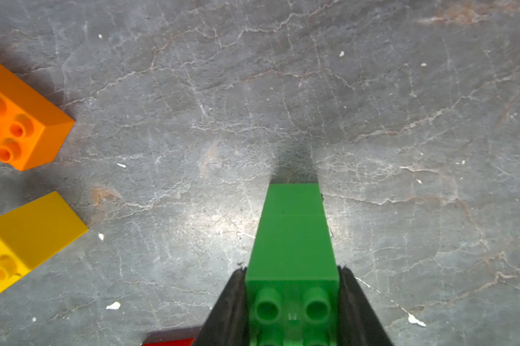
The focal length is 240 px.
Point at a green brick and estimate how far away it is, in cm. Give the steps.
Pixel: (293, 280)
Edge pixels: (246, 272), (337, 272)
Size in the image = 337 - 246 = 91 px
True size ≈ 3.1 cm
Distance from the camera = focal length × true size / size in the image = 240 × 3.1 / 91 = 8.2 cm
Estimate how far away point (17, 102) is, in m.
0.128
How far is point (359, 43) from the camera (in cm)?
13.5
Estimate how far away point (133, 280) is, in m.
0.173
